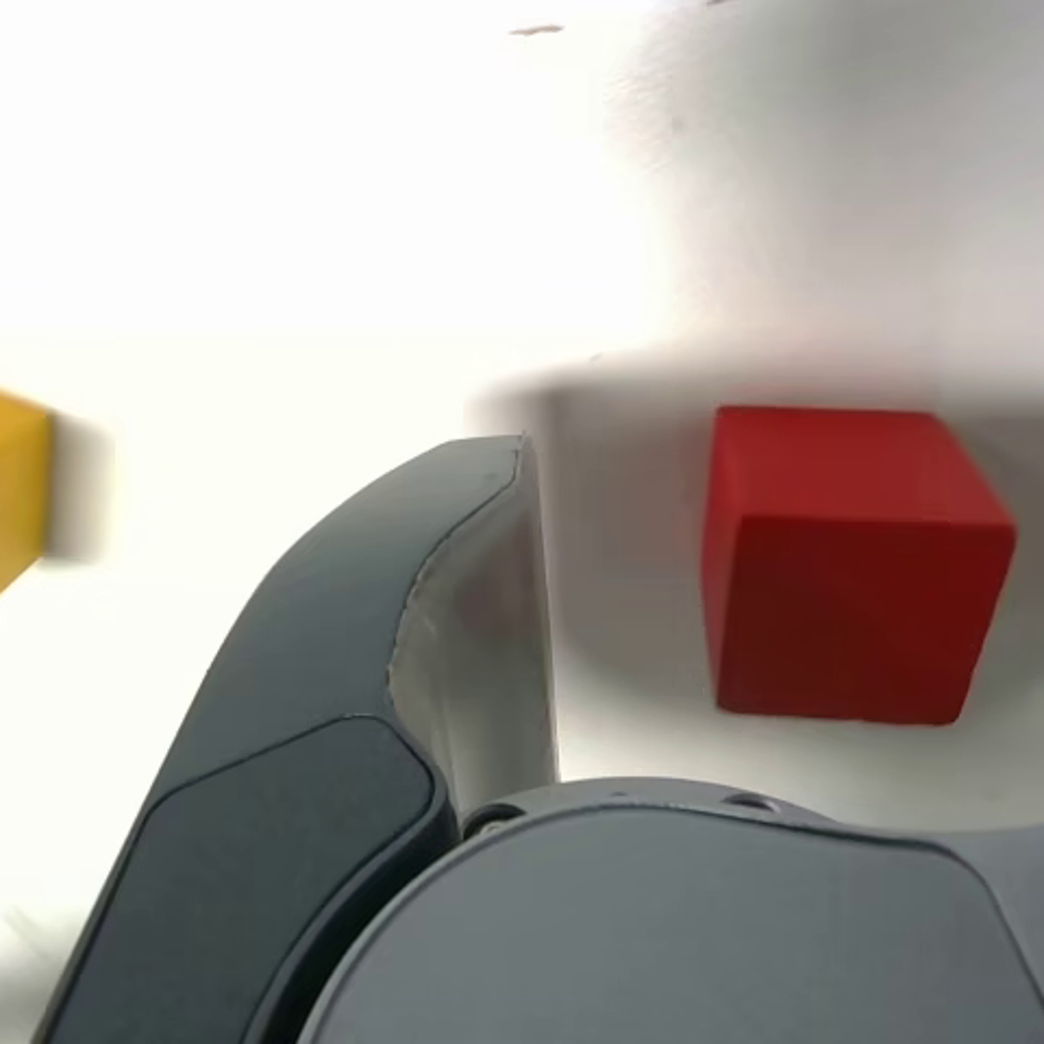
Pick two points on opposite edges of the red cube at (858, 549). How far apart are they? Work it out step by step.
Real size: about 5.4 cm
Edges: (847, 718), (868, 412)
Size in pixels = sqrt((868 - 847)^2 + (718 - 412)^2) = 307 px
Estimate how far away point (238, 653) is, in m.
0.084
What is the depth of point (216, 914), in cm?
6.1
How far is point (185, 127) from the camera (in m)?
0.142
